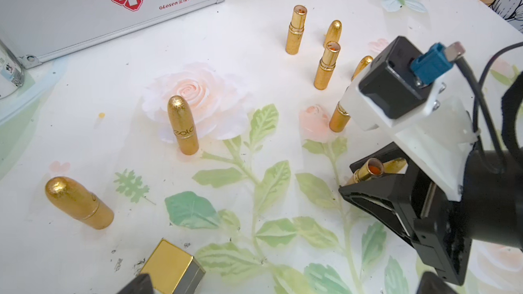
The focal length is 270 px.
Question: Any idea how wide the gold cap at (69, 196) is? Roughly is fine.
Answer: 2 centimeters

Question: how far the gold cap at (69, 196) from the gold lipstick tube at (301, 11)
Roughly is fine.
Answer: 29 centimeters

